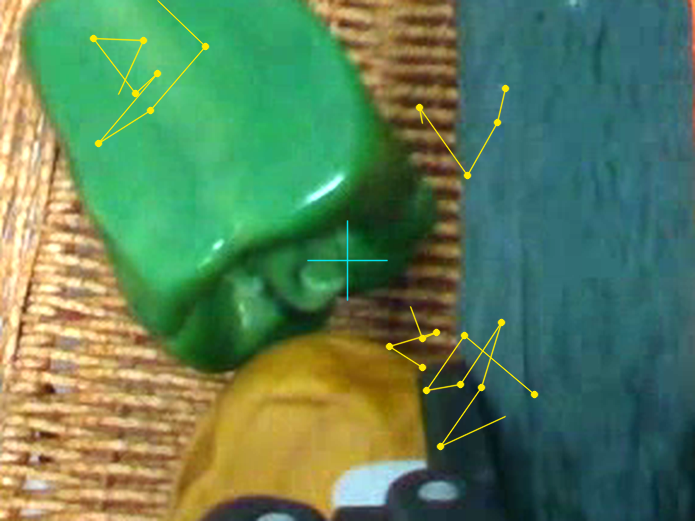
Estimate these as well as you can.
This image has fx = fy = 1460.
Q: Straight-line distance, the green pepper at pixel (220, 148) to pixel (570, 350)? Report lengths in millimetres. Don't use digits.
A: one hundred twelve millimetres
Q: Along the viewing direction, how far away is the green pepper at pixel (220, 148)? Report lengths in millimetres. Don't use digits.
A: two hundred sixty-seven millimetres
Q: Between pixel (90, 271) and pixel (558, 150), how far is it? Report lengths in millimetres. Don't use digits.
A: one hundred seventy-six millimetres
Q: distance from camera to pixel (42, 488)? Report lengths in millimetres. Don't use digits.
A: three hundred nineteen millimetres
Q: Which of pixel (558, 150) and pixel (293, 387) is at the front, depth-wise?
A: pixel (558, 150)
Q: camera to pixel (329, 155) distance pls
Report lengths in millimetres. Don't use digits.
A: two hundred sixty-two millimetres
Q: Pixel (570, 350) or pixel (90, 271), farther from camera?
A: pixel (90, 271)
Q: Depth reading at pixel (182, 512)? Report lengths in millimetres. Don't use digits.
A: two hundred sixty-five millimetres
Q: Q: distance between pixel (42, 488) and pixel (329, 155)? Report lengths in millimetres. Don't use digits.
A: one hundred nine millimetres
